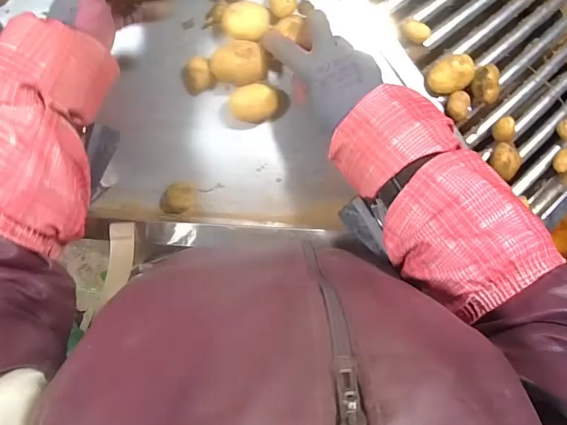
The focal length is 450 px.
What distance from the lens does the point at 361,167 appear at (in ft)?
1.27

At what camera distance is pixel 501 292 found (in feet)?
0.98

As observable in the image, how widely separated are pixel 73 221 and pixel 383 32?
389mm

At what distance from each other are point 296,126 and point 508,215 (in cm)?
24.5

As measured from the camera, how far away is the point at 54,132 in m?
0.28

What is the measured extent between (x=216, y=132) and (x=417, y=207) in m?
0.24

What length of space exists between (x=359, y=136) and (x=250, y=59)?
141 mm

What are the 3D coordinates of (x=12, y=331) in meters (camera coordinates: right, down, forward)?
(-0.154, 0.072, 0.217)

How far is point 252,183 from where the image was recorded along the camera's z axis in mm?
485

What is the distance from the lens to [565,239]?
0.76m

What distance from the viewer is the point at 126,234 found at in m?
0.42

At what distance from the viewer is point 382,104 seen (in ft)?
1.21

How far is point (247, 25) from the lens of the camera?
441mm

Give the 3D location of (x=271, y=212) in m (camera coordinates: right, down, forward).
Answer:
(-0.013, 0.000, 0.487)

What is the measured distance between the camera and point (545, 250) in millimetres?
292

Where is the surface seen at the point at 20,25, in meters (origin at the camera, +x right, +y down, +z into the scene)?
(-0.200, -0.142, 0.278)

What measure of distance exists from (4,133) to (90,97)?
0.08m
